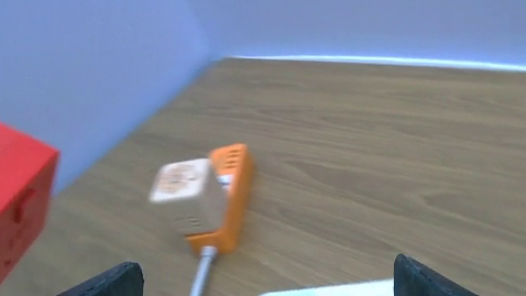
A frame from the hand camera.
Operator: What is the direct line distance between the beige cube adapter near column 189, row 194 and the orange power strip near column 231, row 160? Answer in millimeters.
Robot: 132 mm
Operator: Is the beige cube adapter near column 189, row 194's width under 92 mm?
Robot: Yes
